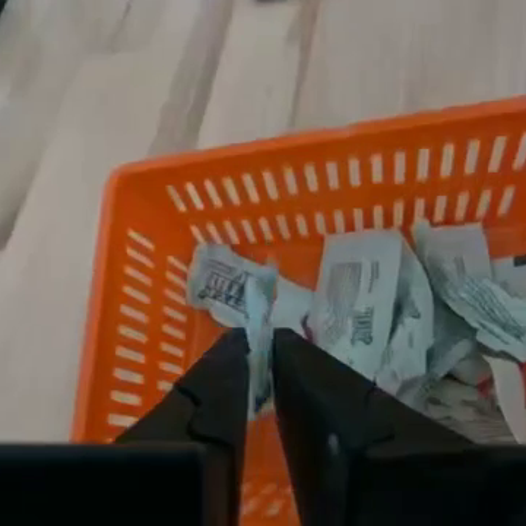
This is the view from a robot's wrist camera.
Are my finger tips less than 20 centimetres off from the orange tray at (181, 219)? Format: JSON
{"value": true}
